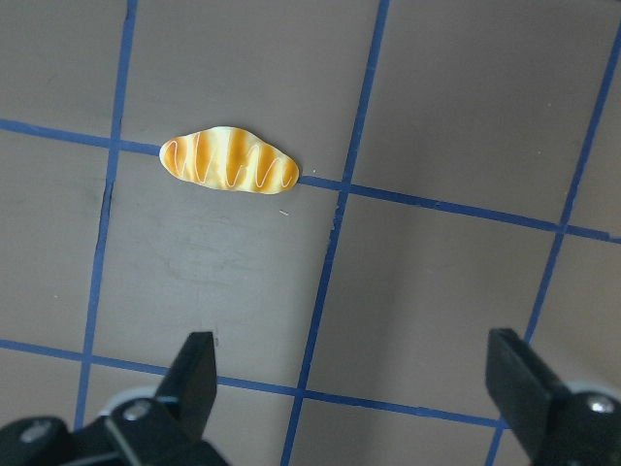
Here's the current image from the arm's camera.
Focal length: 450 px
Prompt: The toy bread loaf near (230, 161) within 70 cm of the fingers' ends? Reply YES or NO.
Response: YES

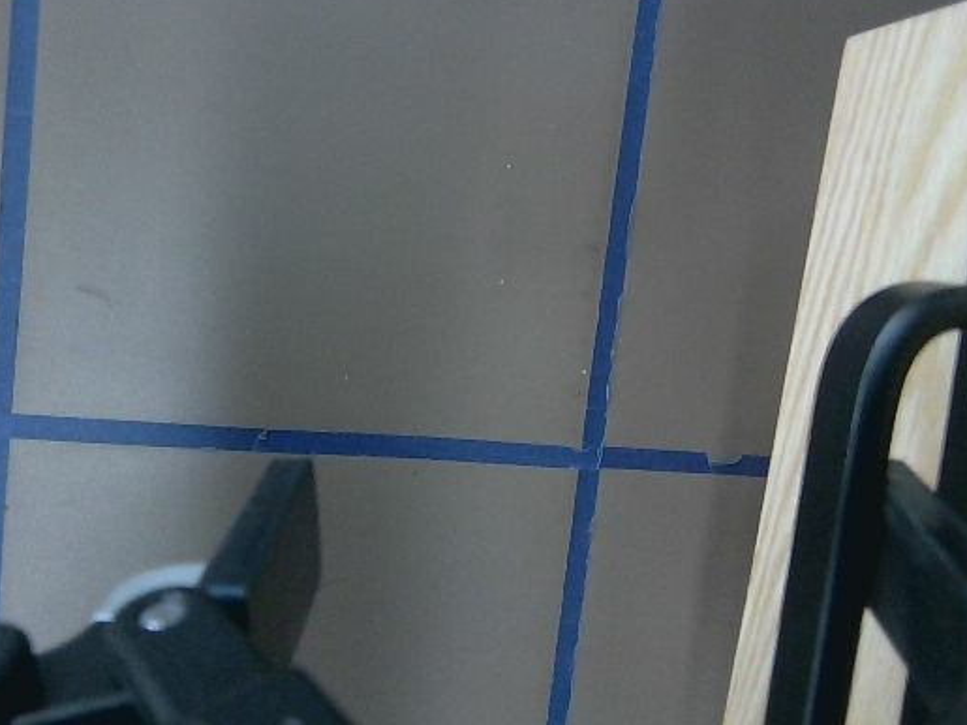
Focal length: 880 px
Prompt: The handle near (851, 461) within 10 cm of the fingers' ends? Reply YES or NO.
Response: YES

